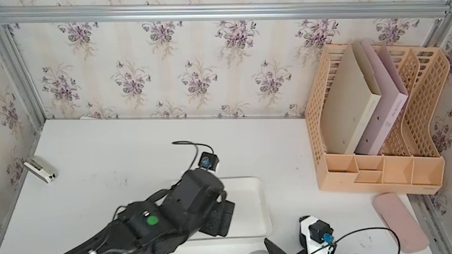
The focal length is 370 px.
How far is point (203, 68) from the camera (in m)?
1.138
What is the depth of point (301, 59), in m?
1.118
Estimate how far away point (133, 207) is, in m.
0.542
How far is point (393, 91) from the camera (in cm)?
87.9
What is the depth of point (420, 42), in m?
1.056
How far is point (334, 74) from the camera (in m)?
1.112
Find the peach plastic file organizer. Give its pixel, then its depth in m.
(410, 160), 1.015 m
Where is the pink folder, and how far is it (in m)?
(392, 101), 0.882 m
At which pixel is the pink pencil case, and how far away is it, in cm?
(394, 211), 98.7 cm
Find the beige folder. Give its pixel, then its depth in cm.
(349, 100), 101.8 cm
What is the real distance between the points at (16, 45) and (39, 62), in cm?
7.7
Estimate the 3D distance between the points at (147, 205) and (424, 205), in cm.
88.5
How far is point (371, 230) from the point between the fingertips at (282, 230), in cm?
19.7
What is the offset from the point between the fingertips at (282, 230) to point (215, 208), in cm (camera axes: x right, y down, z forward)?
-14.8, -6.3, -11.8
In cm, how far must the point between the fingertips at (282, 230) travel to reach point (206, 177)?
29.4
